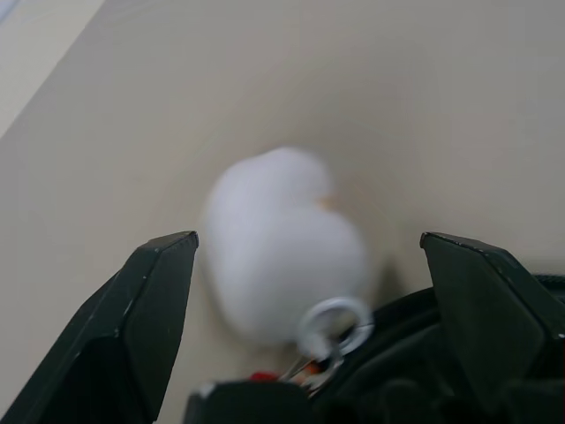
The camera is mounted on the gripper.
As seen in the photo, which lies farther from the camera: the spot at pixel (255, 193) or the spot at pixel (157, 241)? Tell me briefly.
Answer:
Farther: the spot at pixel (255, 193)
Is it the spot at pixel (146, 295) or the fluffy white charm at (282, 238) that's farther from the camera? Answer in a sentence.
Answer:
The fluffy white charm at (282, 238) is further.
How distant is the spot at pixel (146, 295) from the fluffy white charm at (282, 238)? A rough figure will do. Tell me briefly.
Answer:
Around 0.05 m, point to point.
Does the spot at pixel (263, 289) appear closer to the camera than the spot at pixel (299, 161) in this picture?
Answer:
Yes.
